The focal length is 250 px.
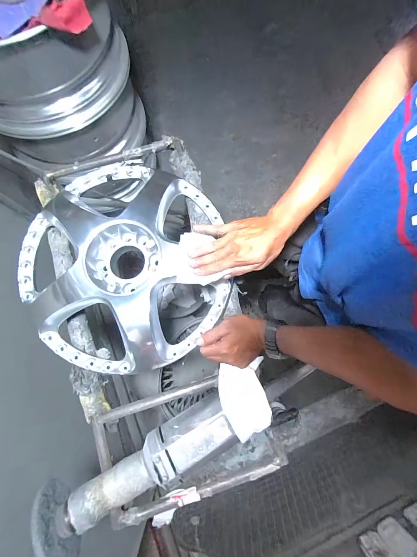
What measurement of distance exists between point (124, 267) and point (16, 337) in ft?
1.27

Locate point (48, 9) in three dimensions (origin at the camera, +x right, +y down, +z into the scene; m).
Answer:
(-0.298, -0.501, 0.468)

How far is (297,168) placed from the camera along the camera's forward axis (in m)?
1.33

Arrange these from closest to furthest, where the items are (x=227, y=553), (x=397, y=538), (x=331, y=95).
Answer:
(x=397, y=538)
(x=227, y=553)
(x=331, y=95)

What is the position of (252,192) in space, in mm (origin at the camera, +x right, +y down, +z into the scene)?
(235, -454, 1331)

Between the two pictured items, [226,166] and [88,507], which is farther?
[226,166]

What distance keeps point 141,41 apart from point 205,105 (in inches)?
21.37

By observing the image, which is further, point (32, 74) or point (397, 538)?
point (397, 538)

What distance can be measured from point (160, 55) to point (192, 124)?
1.951 feet

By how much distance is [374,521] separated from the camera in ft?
3.31

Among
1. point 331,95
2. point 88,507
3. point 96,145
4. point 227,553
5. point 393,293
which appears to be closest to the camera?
point 393,293

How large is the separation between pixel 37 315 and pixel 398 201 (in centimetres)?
90.8

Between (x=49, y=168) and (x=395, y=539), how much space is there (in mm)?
1791

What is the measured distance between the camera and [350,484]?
1088mm

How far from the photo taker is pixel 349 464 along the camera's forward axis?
1.13 metres

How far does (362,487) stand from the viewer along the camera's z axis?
1.08 meters

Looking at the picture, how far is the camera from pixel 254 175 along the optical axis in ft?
4.40

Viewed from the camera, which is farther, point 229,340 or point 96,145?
point 96,145

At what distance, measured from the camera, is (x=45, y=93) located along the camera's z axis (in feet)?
1.95

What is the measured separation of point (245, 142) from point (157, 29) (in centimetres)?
86.4

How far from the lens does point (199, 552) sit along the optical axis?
1.03 metres

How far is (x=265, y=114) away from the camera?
1378mm

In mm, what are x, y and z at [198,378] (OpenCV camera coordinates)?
(-32, 322, 814)
